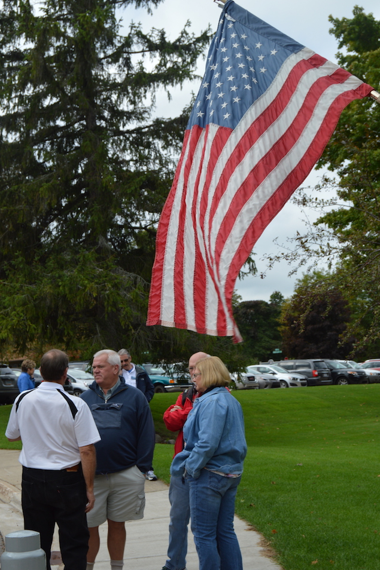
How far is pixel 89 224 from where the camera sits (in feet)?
66.2

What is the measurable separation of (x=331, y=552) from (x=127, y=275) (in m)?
13.6

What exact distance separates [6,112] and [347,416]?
17.9 metres

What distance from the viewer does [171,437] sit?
20726 mm

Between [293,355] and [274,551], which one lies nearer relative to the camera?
[274,551]

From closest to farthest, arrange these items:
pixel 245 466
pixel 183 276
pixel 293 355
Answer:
pixel 183 276 → pixel 245 466 → pixel 293 355

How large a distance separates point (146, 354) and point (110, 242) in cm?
380

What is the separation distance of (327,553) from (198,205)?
3411 millimetres

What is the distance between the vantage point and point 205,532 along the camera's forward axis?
4814mm

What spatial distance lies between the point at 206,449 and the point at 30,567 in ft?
7.29

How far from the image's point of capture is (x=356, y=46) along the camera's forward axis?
24.8m

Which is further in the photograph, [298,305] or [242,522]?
[298,305]

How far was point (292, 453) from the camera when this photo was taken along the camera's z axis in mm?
14631

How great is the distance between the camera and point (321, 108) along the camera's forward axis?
5.50 metres

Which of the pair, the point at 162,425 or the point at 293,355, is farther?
the point at 293,355

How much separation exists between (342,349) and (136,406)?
181ft

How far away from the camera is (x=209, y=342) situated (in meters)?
20.4

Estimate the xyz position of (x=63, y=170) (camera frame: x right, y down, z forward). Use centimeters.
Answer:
(-383, -345, 1968)

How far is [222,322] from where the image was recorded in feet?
18.0

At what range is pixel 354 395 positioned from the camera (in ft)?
108

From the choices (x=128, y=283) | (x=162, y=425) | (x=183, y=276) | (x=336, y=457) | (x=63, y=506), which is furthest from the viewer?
(x=162, y=425)

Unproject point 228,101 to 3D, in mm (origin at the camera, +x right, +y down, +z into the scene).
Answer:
(349, -1654, 5938)

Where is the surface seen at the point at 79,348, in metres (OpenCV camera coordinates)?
(-3.31, 1.89, 19.28)
